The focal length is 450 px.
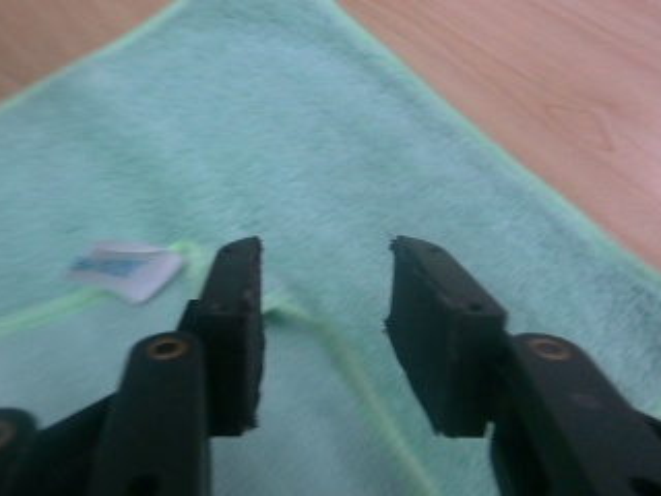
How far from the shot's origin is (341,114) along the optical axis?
7.45 inches

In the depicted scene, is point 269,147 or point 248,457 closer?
point 248,457

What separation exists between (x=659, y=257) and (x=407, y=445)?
4.44 inches

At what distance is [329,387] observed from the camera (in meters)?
0.14

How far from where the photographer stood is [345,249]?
0.535ft

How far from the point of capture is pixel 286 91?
0.19 metres

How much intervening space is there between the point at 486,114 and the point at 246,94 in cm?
10.1

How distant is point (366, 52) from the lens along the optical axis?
0.673ft

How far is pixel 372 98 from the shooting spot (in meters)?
0.19

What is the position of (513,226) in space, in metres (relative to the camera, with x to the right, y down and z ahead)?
(0.066, -0.008, 0.171)

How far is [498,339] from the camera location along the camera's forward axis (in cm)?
7.5

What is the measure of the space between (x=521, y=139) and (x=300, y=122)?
9.0cm

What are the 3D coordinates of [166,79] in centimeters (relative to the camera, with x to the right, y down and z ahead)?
(-7.3, -7.5, 19.4)

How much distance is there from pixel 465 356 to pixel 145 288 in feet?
0.38

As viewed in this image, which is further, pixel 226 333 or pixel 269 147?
pixel 269 147

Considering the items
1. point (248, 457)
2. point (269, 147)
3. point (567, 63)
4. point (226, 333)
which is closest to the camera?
point (226, 333)

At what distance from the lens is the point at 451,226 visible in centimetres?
17.0

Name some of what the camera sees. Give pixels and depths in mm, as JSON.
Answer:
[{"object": "small white label", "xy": [124, 269], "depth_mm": 155}]
